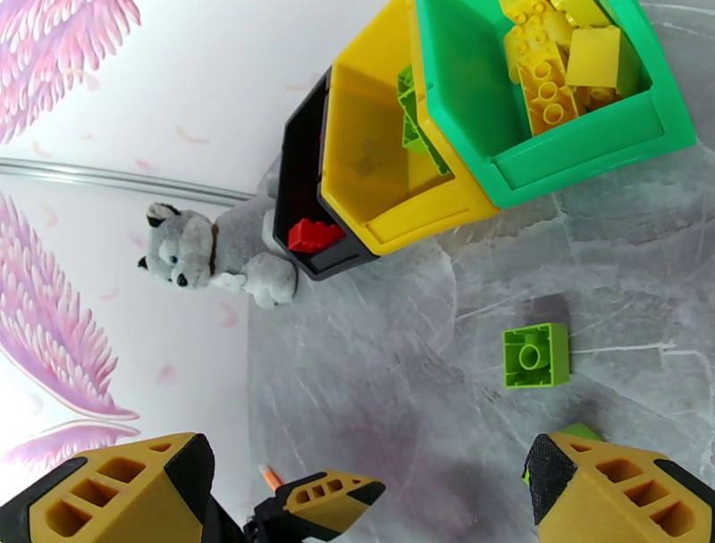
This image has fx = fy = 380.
Lateral offset direction of the plush husky near (x=205, y=254) relative to the TCP: left or right? Answer: Left.
Project the fingertip-to-plush husky near (x=205, y=254) vector onto the approach axis: how long is it? Answer: 14.2 inches.
